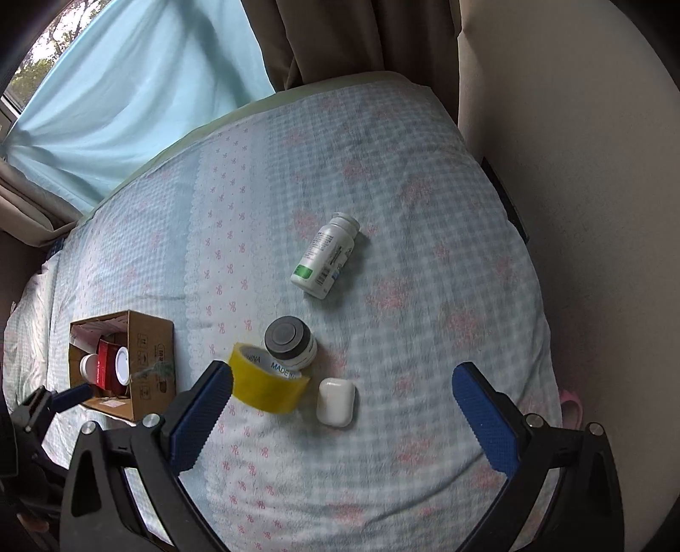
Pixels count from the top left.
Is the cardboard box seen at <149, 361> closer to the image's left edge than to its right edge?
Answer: yes
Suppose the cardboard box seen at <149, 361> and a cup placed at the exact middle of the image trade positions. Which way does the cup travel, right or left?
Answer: left
